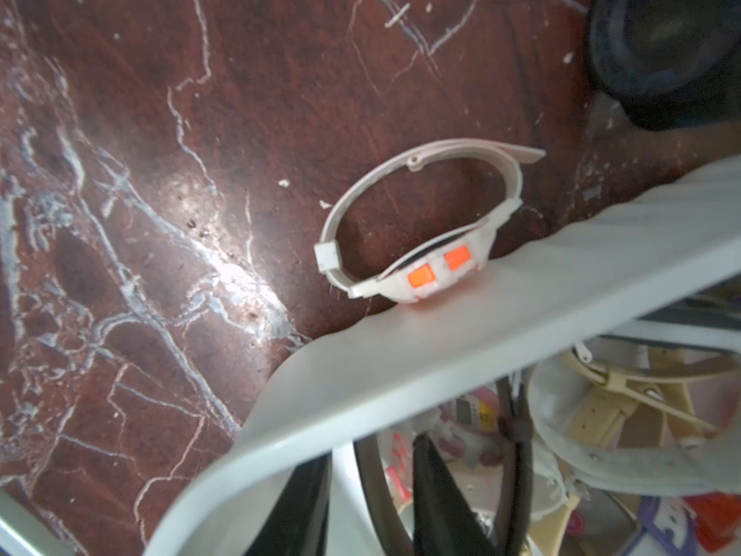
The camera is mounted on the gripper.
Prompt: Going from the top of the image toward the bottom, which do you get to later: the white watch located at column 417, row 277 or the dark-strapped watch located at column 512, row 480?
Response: The dark-strapped watch.

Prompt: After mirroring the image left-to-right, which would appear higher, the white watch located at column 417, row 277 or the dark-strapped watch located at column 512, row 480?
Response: The white watch.

